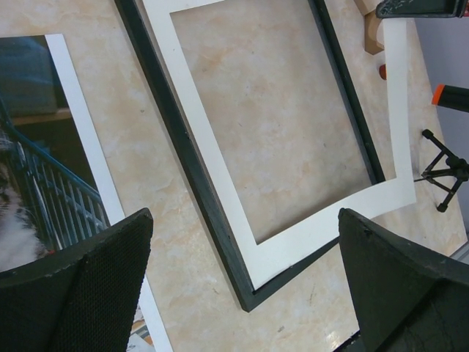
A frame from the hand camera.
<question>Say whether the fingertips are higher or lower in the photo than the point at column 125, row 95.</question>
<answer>Lower</answer>
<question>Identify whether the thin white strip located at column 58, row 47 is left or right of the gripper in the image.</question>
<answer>Left</answer>
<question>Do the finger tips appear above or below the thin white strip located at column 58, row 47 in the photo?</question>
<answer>Below</answer>
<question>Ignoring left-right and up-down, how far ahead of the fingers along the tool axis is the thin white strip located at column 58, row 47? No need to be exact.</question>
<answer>23 centimetres</answer>
